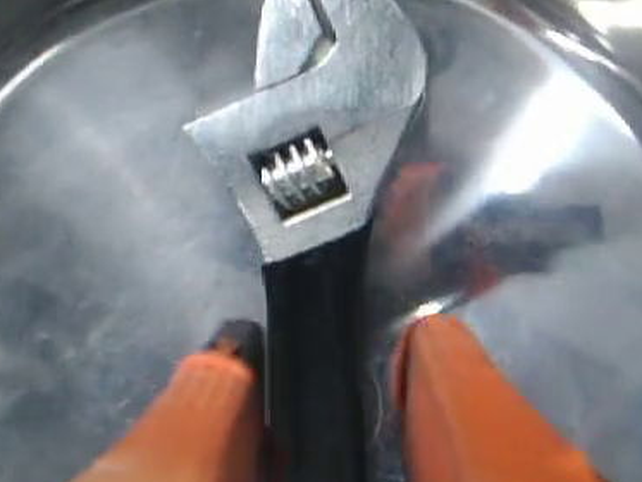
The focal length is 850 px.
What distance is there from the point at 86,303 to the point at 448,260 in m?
0.079

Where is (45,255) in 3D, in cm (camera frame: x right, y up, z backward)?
(-5.9, -0.3, -18.7)

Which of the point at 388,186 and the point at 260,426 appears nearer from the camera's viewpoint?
the point at 260,426

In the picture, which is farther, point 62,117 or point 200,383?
point 62,117

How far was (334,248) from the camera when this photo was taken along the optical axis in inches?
6.89

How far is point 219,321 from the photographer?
0.187 metres

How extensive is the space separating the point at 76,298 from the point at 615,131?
0.397ft

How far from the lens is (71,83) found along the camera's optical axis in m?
0.180

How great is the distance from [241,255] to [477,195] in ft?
0.173

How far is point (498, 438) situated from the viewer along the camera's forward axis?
0.285ft

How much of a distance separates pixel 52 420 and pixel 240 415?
10.8 cm

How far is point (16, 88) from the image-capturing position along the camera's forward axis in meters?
0.181

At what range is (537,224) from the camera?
0.184 meters

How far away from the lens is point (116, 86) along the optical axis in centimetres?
18.0

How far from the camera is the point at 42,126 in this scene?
0.599 feet

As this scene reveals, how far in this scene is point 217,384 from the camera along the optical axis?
0.319 feet

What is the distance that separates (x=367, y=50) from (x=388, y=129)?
0.056ft

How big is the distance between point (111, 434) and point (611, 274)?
0.114 meters

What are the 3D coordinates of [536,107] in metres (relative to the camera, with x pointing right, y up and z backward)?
(0.046, 0.028, -0.178)

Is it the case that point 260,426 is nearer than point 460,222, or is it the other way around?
point 260,426

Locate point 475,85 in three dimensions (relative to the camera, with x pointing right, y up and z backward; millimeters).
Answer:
(33, 33, -178)
